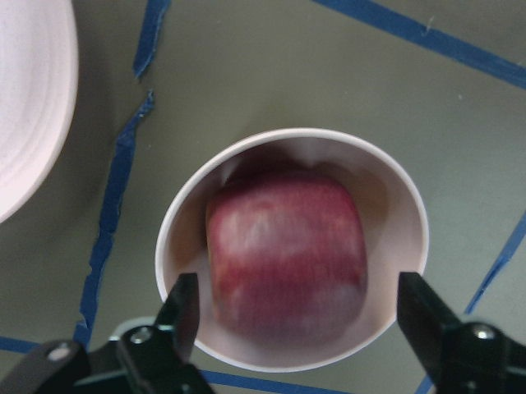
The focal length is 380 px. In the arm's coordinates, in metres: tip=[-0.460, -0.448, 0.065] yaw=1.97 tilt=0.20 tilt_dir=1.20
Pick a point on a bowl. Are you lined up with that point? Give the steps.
Bowl: pixel (388, 200)
Where the gripper would land: (297, 288)
Error right in the image ≈ 0.048 m
Error up in the image ≈ 0.026 m
Image right, in the arm's axes = (cos(yaw), sin(yaw)) = (cos(1.97), sin(1.97)) = (-0.389, 0.921)
Image up, in the arm's axes = (-sin(yaw), cos(yaw)) = (-0.921, -0.389)
Move = error right × image right + error up × image up = 0.048 × (-0.389, 0.921) + 0.026 × (-0.921, -0.389) = (-0.043, 0.034) m
Target = tip + move = (-0.460, -0.448) + (-0.043, 0.034) = (-0.503, -0.414) m
Length of the move = √((-0.043)² + 0.034²) = 0.055 m
Lined up (within 0.02 m)? 0.055 ≥ 0.02, so no
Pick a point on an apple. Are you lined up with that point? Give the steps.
Apple: pixel (285, 242)
Where the gripper would land: (297, 288)
Error right in the image ≈ -0.004 m
Error up in the image ≈ 0.021 m
Image right, in the arm's axes = (cos(yaw), sin(yaw)) = (cos(1.97), sin(1.97)) = (-0.389, 0.921)
Image up, in the arm's axes = (-sin(yaw), cos(yaw)) = (-0.921, -0.389)
Move = error right × image right + error up × image up = -0.004 × (-0.389, 0.921) + 0.021 × (-0.921, -0.389) = (-0.018, -0.012) m
Target = tip + move = (-0.460, -0.448) + (-0.018, -0.012) = (-0.478, -0.460) m
Length of the move = √((-0.018)² + (-0.012)²) = 0.022 m
Lined up (within 0.02 m)? 0.022 ≥ 0.02, so no
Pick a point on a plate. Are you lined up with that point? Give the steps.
Plate: pixel (39, 48)
Where the gripper would land: (297, 288)
Error right in the image ≈ -0.103 m
Error up in the image ≈ 0.096 m
Image right, in the arm's axes = (cos(yaw), sin(yaw)) = (cos(1.97), sin(1.97)) = (-0.389, 0.921)
Image up, in the arm's axes = (-sin(yaw), cos(yaw)) = (-0.921, -0.389)
Move = error right × image right + error up × image up = -0.103 × (-0.389, 0.921) + 0.096 × (-0.921, -0.389) = (-0.048, -0.132) m
Target = tip + move = (-0.460, -0.448) + (-0.048, -0.132) = (-0.508, -0.580) m
Length of the move = √((-0.048)² + (-0.132)²) = 0.140 m
Lined up (within 0.02 m)? 0.140 ≥ 0.02, so no
